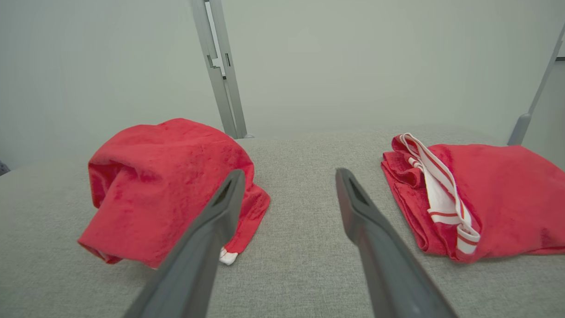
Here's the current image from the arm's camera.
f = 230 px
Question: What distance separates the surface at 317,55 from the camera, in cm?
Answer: Around 66.0 centimetres.

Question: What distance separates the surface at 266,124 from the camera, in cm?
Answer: The depth is 77.7 centimetres.

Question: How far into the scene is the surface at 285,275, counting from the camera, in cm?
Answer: 20.6 centimetres from the camera.

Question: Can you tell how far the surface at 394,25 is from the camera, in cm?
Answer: It's roughly 61.5 centimetres from the lens.

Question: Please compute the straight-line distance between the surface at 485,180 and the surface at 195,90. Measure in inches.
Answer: ~28.8 inches

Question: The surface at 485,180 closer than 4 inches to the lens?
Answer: no

